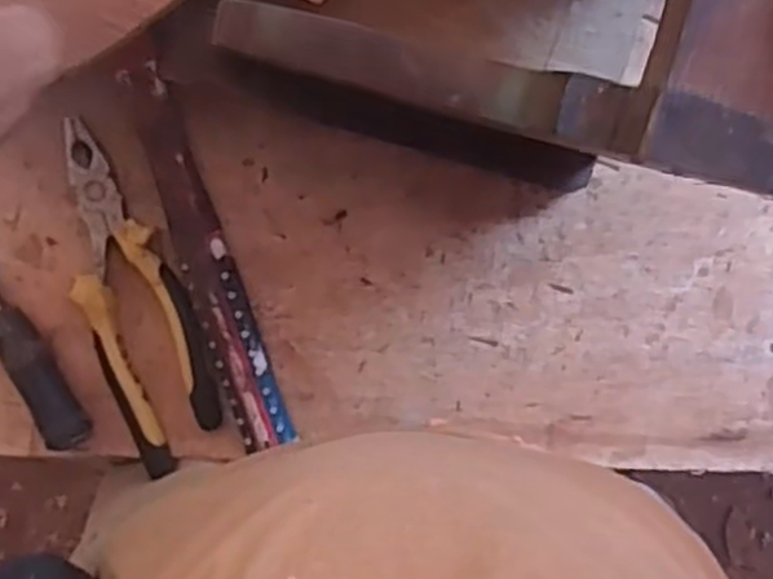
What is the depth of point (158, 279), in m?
0.54
